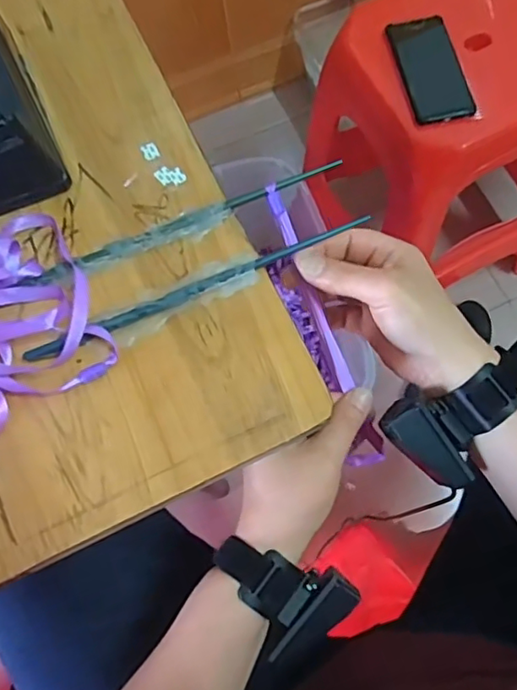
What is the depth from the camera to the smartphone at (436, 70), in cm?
71.2
